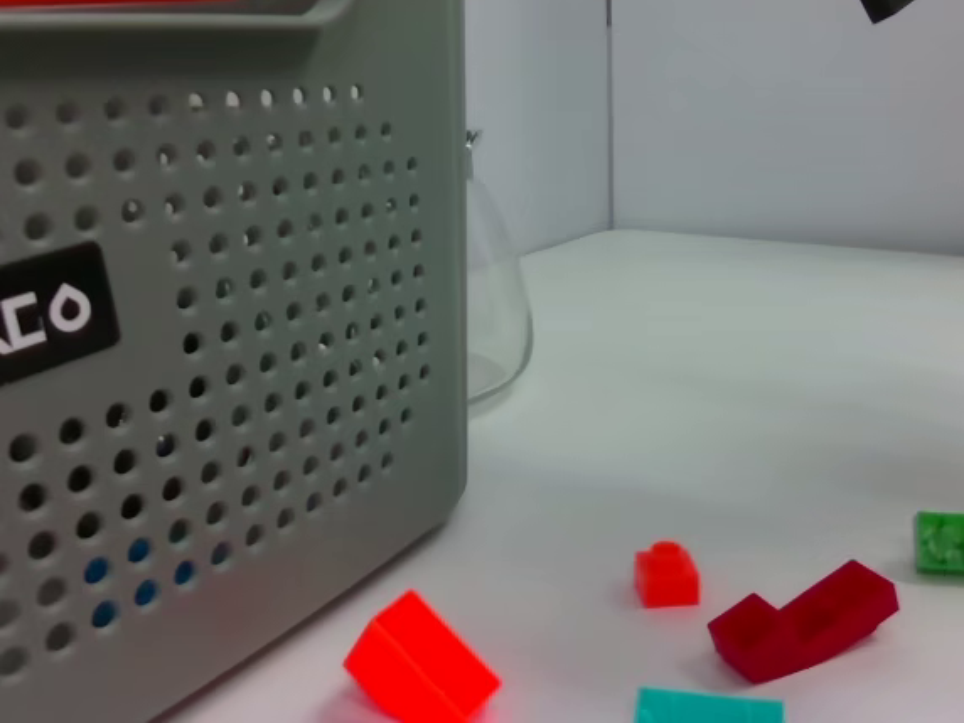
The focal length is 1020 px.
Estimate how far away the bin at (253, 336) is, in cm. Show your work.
True size ≈ 15.4 cm
Edge pixels: (234, 9), (234, 666)
Size in the image = 666 - 9 = 657 px
Distance from the camera = focal length * true size / size in the image = 1020 * 15.4 / 657 = 23.9 cm
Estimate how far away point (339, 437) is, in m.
0.272
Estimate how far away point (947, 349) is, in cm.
50.6
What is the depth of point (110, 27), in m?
0.194
